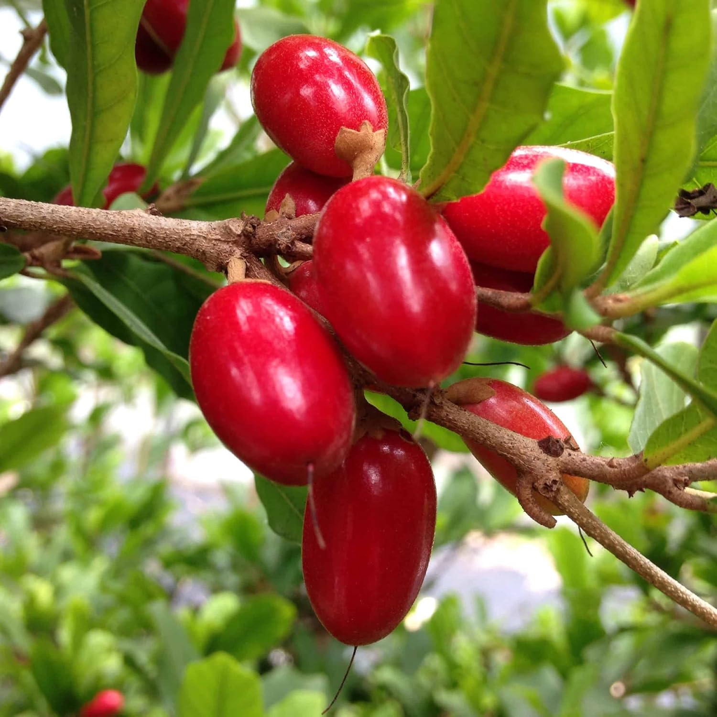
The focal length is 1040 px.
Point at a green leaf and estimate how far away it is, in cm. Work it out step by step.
Position in the image: (394, 97)
Opposite edges: (383, 36), (410, 180)
Apparent size = √((410 − 383)² + (180 − 36)²) = 147 px
Real size ≈ 1.6 cm
Depth = focal length × real size / apparent size = 1040 × 1.6 / 147 = 11.3 cm
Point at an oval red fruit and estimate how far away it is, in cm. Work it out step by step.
Position in the image: (370, 537)
Opposite edges: (347, 644), (394, 431)
Apparent size = √((394 − 347)² + (644 − 431)²) = 218 px
Real size ≈ 2.3 cm
Depth = focal length × real size / apparent size = 1040 × 2.3 / 218 = 11.0 cm
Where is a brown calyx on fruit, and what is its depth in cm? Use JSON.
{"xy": [361, 148], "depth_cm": 11.4}
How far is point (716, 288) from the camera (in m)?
0.097
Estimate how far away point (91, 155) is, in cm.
14.0
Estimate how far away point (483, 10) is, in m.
0.093
